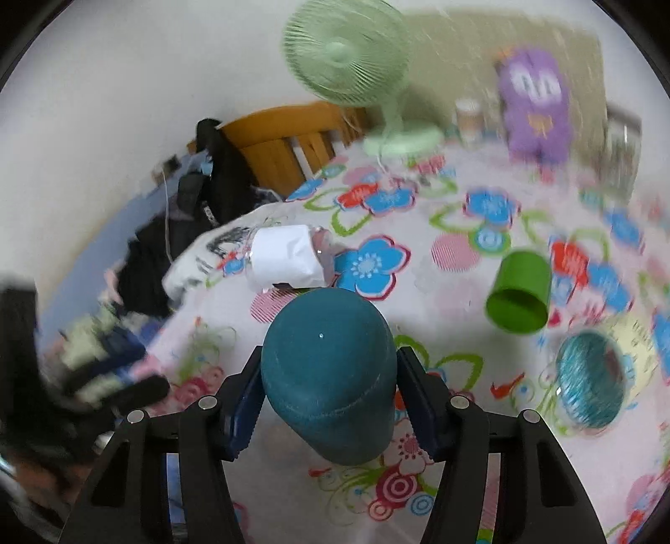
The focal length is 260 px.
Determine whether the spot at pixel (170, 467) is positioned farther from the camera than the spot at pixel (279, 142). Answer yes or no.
No.
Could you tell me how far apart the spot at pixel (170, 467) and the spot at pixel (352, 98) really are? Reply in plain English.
Straight-line distance, the spot at pixel (170, 467) to the spot at pixel (352, 98): 55.2 centimetres.
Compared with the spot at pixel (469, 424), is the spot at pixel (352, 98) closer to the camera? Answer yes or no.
No.
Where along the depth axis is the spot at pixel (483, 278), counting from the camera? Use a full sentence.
In this image, the depth of the spot at pixel (483, 278) is roughly 21.0 centimetres.
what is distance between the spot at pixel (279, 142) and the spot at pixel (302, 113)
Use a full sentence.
A straight line from the spot at pixel (279, 142) to the spot at pixel (302, 113) would be 17.1 centimetres long.
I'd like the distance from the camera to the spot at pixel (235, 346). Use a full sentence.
Looking through the camera, the spot at pixel (235, 346) is about 25.2 centimetres away.
